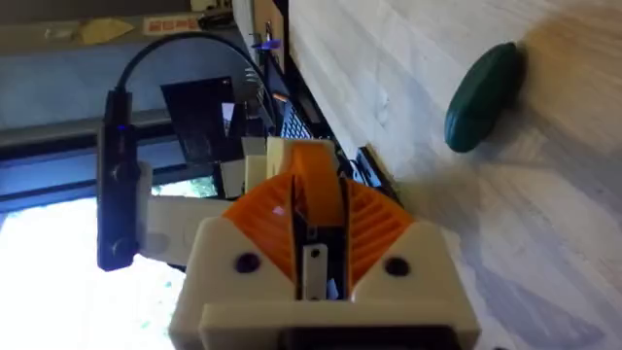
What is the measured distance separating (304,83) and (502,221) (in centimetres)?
59.8

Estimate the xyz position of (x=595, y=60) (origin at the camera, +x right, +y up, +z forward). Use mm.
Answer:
(148, 58, 188)

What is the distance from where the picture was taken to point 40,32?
6.870 feet

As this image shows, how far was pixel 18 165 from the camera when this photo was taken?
2.19 metres

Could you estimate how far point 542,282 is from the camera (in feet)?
0.82

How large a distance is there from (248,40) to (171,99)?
0.74m

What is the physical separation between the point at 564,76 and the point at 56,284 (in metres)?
2.51

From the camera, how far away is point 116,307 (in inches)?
79.62

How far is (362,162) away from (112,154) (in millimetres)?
320

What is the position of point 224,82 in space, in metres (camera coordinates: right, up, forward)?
(-0.441, 0.426, 1.722)

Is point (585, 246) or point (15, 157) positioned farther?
point (15, 157)

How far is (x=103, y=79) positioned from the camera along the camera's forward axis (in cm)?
223.5

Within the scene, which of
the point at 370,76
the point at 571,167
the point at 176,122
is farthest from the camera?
the point at 176,122

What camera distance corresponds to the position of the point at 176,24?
245.7cm

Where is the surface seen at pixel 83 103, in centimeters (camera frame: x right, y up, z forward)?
(-148.2, 42.5, 226.8)

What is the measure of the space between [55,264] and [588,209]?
2.53 meters

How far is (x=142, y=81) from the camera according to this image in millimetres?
2345

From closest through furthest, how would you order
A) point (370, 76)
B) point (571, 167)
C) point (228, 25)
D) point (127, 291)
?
1. point (571, 167)
2. point (370, 76)
3. point (127, 291)
4. point (228, 25)

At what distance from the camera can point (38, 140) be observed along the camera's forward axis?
2224 millimetres

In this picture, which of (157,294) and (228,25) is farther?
(228,25)

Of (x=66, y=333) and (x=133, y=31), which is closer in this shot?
(x=66, y=333)

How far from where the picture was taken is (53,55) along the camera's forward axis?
2.05 metres

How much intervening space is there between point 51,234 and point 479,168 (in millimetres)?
2519
